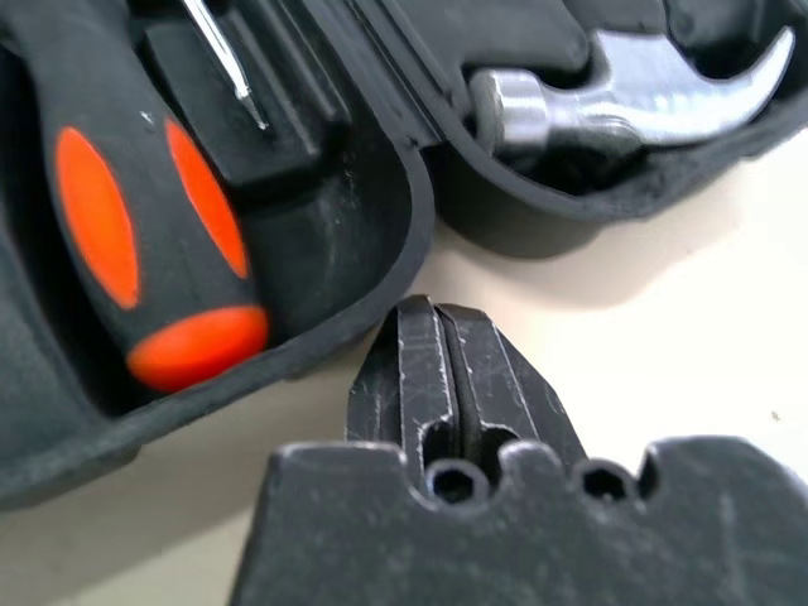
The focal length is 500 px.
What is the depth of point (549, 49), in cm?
12.0
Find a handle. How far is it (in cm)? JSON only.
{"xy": [147, 220], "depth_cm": 7.6}
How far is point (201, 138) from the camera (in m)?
0.098
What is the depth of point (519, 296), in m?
0.113
